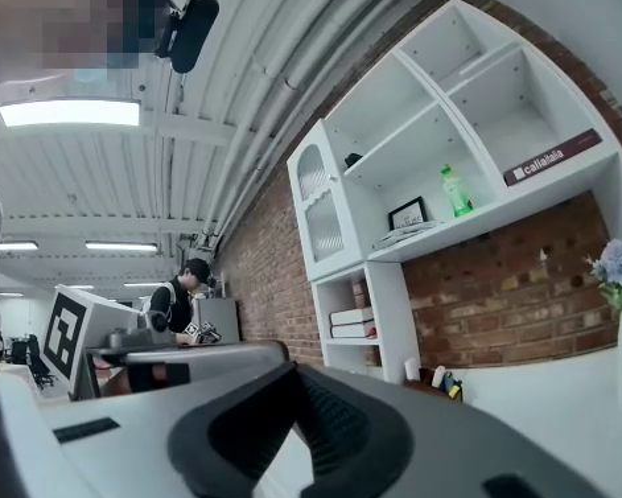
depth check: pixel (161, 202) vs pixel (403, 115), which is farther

Pixel (161, 202).

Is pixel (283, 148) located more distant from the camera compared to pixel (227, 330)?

No.

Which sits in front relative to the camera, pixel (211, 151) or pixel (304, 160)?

Pixel (304, 160).

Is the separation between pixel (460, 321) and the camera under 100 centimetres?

Yes.

